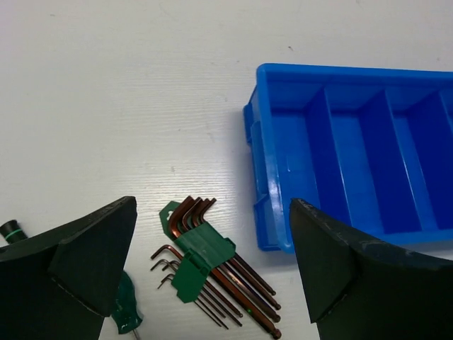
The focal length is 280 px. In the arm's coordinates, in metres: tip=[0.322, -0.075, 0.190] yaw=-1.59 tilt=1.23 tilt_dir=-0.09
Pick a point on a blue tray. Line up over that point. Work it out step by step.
Blue tray: pixel (351, 141)
Spot straight below the gripper: (189, 237)
Error right in the image ≈ 0.216 m
Error up in the image ≈ 0.131 m
Image right, in the arm's axes = (cos(yaw), sin(yaw)) = (cos(-1.59), sin(-1.59)) = (-0.019, -1.000)
Image up, in the arm's axes = (-sin(yaw), cos(yaw)) = (1.000, -0.019)
Move = error right · image right + error up · image up = 0.216 · (-0.019, -1.000) + 0.131 · (1.000, -0.019) = (0.127, -0.218) m
Target = tip + move = (0.322, -0.075) + (0.127, -0.218) = (0.449, -0.293) m
Distance to move = √(0.127² + (-0.218)²) = 0.252 m
Already lined up (within 0.02 m)? 0.252 ≥ 0.02, so no
